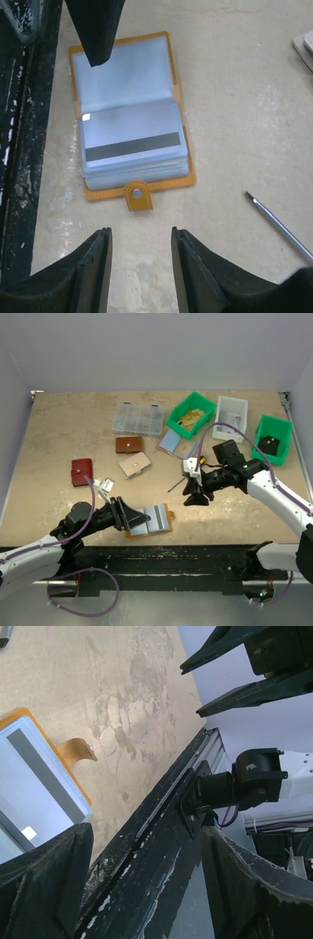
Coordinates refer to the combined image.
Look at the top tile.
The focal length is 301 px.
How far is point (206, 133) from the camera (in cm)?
29.1
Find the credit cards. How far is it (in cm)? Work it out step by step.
Position in the image: (133, 141)
Edge pixels: (82, 153), (184, 136)
Size in the image = sqrt((184 - 82)^2 + (153 - 136)^2) = 103 px
True size: about 9.3 cm
Distance from the camera = focal length * true size / size in the image = 301 * 9.3 / 103 = 27.2 cm
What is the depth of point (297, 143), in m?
0.28
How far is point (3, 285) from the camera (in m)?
0.27
